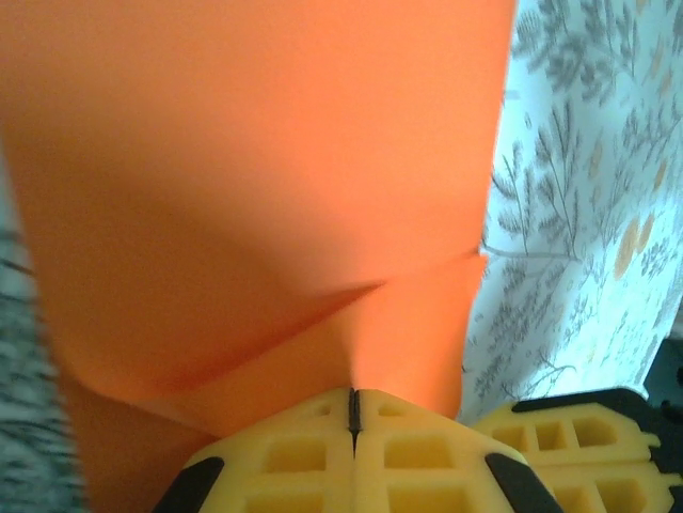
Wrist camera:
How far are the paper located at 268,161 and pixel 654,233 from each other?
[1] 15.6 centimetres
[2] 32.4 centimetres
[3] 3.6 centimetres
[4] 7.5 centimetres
2
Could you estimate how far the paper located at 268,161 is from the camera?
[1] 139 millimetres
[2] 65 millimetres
2
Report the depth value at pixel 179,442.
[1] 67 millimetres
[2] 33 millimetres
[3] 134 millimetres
1
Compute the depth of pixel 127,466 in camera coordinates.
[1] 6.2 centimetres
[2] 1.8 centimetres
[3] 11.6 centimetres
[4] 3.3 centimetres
1
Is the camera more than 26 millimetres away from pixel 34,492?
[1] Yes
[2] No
1
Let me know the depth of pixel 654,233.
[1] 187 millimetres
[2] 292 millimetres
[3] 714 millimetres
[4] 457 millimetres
2
